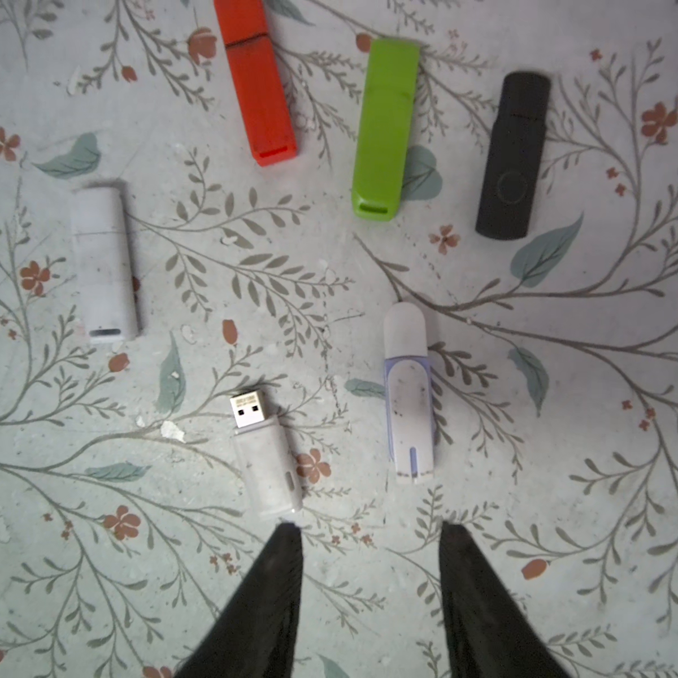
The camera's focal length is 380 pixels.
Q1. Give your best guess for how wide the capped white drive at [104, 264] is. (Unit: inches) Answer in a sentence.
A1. The capped white drive at [104, 264] has a width of 0.9 inches.

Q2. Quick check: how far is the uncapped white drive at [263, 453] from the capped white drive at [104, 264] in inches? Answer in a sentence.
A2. The 3D distance between the uncapped white drive at [263, 453] and the capped white drive at [104, 264] comes to 3.8 inches.

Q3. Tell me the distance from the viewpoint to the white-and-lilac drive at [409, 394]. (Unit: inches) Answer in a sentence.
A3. The distance from the camera to the white-and-lilac drive at [409, 394] is 5.8 inches.

